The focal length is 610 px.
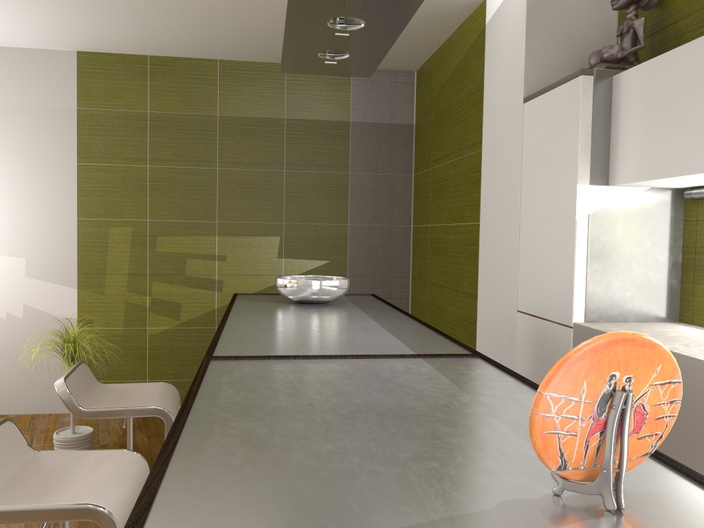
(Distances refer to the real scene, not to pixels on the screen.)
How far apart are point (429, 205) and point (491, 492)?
154 inches

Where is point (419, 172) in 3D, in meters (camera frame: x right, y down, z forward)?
(0.53, -0.72, 4.81)

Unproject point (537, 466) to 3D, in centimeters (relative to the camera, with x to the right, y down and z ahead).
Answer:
(24, 26, 77)

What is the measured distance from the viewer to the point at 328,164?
16.0 ft

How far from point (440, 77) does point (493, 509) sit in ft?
13.1

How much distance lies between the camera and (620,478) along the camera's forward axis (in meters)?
0.65

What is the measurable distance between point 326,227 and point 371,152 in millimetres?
712

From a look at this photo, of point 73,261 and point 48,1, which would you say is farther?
point 73,261

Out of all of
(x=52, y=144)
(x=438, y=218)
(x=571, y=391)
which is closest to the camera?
(x=571, y=391)

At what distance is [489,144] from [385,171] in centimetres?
169

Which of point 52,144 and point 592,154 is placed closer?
point 592,154

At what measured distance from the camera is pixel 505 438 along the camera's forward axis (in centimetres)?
88

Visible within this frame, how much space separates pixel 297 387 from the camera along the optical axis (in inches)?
45.1

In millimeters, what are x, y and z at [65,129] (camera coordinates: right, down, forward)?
(-2156, -1012, 4591)

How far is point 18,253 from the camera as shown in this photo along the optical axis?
4584 mm

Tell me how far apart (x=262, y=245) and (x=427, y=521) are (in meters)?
4.32

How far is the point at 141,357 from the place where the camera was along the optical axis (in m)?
4.76

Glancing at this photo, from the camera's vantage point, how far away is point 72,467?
174cm

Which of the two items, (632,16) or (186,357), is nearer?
(632,16)

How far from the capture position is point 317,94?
4.85 m

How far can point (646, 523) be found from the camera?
62cm

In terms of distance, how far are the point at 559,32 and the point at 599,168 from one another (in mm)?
891

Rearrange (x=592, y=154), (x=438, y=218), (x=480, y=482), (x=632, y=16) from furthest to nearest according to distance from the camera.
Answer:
1. (x=438, y=218)
2. (x=632, y=16)
3. (x=592, y=154)
4. (x=480, y=482)
